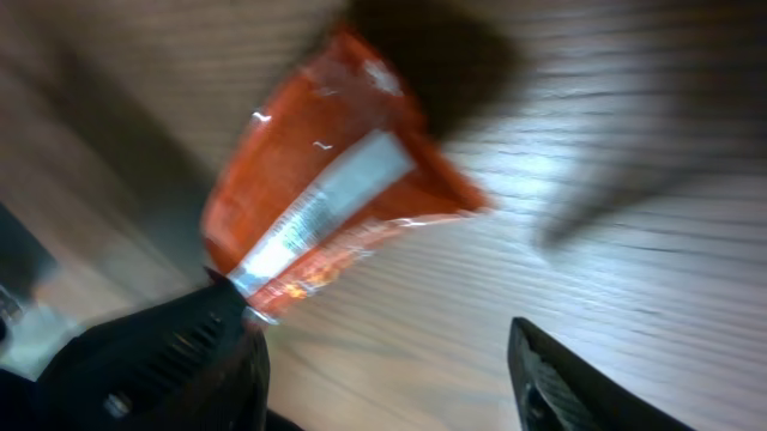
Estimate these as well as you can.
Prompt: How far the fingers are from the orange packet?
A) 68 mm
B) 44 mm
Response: B

